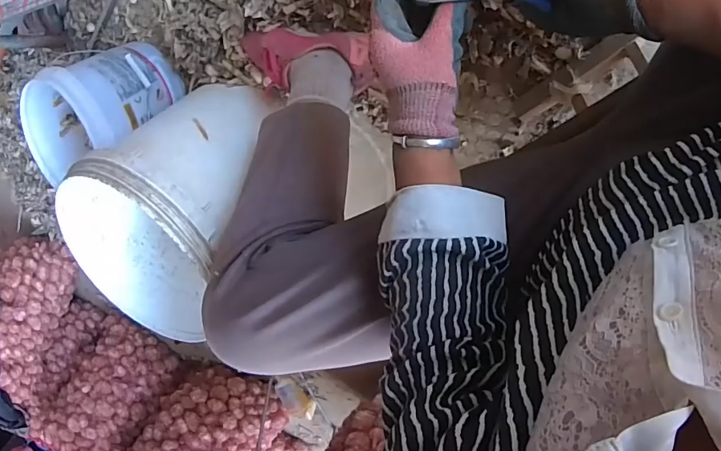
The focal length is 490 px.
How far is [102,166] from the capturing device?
57.0cm

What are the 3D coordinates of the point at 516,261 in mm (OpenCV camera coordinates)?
(134, 35, 416)

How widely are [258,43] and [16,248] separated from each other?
4.199 ft

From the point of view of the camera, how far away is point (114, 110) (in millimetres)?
723

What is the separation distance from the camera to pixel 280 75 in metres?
0.676

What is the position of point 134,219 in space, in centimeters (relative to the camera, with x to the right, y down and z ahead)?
(-40.3, 0.5, 81.7)

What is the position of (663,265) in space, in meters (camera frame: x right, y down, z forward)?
(0.166, 0.029, 0.238)

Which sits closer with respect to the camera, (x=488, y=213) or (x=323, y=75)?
(x=488, y=213)

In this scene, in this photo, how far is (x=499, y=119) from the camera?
0.712 meters

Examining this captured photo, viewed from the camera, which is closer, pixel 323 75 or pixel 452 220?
pixel 452 220

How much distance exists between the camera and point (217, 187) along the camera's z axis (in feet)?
2.070

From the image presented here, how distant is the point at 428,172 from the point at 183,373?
1427 mm

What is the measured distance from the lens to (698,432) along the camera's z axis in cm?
15.8

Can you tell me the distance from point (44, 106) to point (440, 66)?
30.84 inches

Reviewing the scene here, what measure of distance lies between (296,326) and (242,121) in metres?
0.387

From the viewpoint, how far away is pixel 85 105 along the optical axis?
27.17 inches

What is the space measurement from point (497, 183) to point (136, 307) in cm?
59.3

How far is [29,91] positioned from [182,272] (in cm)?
43.6

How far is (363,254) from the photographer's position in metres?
0.500

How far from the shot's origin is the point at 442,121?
1.250 feet
